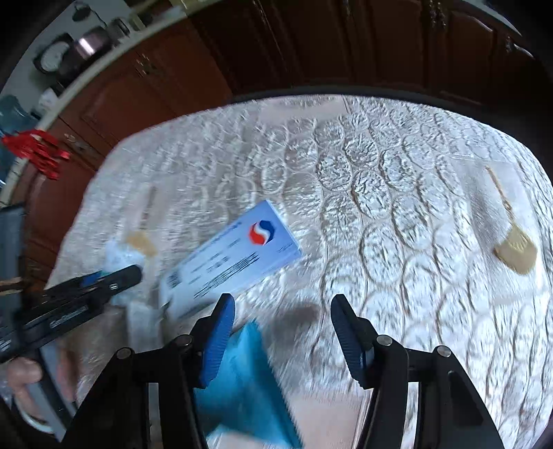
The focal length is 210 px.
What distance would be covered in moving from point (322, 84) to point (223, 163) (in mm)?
1122

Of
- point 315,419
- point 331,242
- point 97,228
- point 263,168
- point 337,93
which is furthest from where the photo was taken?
point 337,93

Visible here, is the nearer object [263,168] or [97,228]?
[263,168]

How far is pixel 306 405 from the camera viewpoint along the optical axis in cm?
10.4

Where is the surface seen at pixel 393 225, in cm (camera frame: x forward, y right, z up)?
(13.2, 8.0, 1.4)

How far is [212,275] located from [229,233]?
0.103 ft

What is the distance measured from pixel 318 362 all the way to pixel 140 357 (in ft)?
0.324

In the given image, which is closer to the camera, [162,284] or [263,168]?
[162,284]

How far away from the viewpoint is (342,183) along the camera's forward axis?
0.155 m

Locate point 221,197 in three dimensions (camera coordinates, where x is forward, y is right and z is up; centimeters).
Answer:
(18.6, -5.1, 4.4)

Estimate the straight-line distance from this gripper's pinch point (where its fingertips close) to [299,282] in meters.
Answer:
0.021

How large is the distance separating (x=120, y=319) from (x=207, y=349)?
0.173m

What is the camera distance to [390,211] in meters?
0.136

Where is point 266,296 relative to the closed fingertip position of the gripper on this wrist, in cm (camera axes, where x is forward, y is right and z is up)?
(1.3, -0.9, 0.2)

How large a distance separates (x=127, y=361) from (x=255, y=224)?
0.110m

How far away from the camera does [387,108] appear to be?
0.171 metres

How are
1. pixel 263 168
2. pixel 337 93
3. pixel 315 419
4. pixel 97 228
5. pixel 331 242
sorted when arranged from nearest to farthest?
1. pixel 315 419
2. pixel 331 242
3. pixel 263 168
4. pixel 97 228
5. pixel 337 93

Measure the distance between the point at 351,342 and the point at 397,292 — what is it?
0.190 feet

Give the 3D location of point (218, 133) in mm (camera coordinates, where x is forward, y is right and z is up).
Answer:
(227, -72, 135)

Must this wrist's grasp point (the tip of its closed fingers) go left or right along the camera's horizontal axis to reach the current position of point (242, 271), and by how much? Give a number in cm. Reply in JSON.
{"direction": "left", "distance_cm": 2.4}

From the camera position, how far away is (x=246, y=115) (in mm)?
226

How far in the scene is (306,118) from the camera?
19.4 cm

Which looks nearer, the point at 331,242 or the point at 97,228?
the point at 331,242

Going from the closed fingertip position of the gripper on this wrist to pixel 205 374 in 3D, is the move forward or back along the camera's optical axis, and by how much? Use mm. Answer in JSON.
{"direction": "back", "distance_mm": 62}

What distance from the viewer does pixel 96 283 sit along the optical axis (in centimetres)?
12.3

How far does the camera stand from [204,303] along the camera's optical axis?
0.455ft

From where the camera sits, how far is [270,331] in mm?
133
